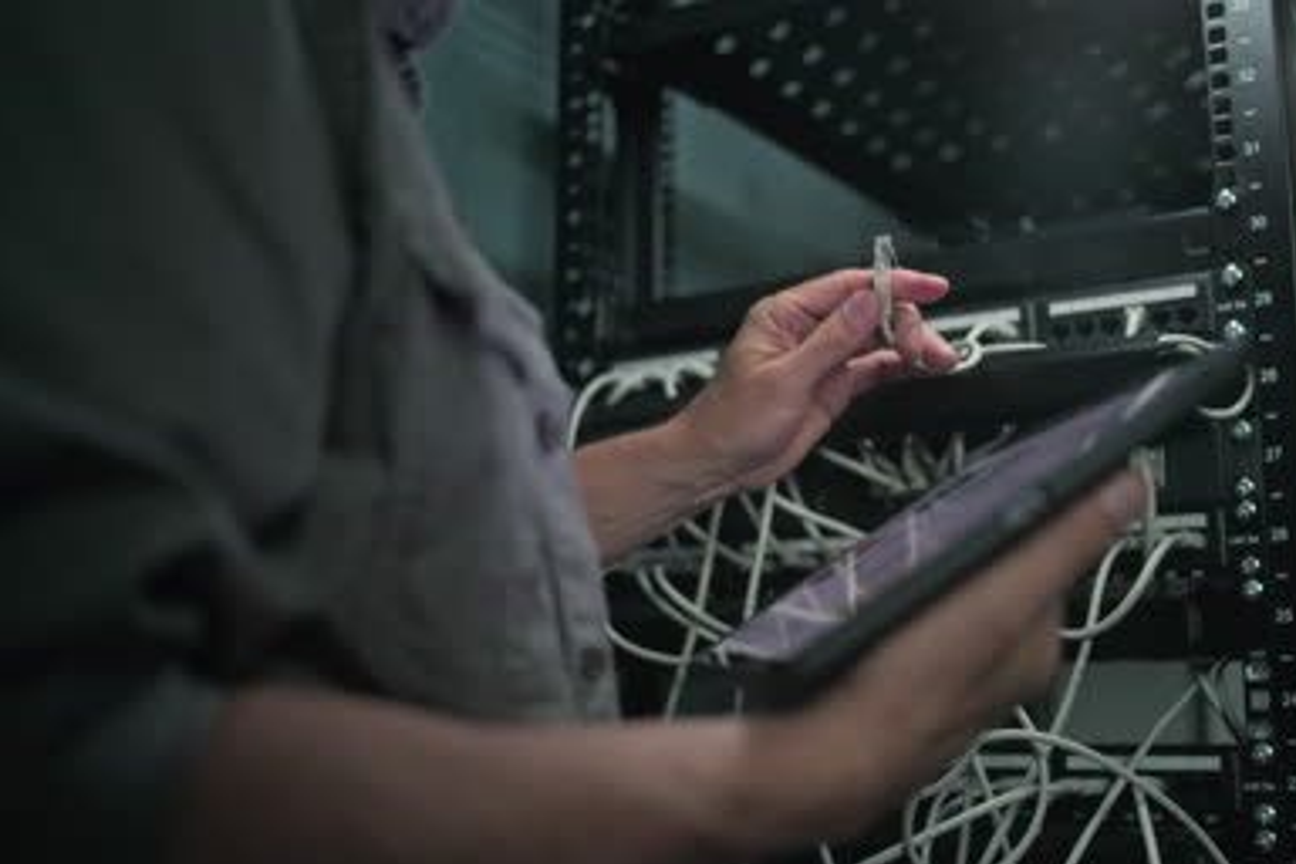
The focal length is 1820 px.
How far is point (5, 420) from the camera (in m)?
0.548
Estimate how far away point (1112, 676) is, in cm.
102.9
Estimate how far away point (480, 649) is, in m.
0.675
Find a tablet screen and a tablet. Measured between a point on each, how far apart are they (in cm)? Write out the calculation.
Tablet screen: at (926, 531), depth ≈ 73.5 cm
Tablet: at (953, 534), depth ≈ 67.6 cm
Offset across the image ≈ 0.6 cm
Depth offset = 73.5 − 67.6 = 5.9 cm
Total distance = √(offset across the image² + depth offset²) = √(0.6² + 5.9²) = 5.9 cm
